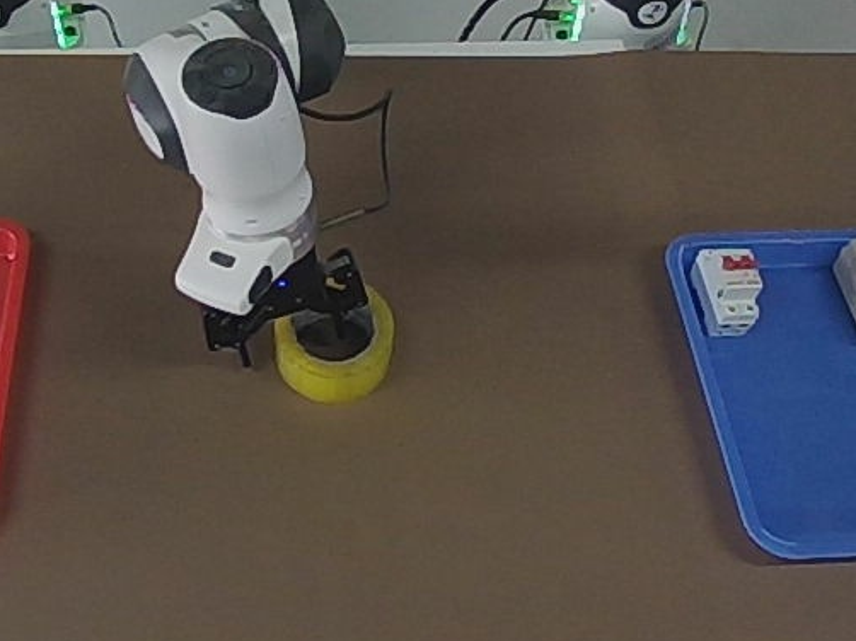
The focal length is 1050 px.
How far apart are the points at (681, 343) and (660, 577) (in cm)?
23.3
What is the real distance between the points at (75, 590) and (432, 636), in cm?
29.6
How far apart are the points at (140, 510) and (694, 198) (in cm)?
65.9
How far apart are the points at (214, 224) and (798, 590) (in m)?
0.58
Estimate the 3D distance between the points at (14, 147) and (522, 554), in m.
0.68
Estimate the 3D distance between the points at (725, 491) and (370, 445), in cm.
31.5
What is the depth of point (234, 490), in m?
0.92
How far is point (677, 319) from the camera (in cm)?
103.0
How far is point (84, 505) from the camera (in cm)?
91.4
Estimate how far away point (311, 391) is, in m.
0.98
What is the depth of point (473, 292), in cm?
105.2
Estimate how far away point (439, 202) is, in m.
1.12
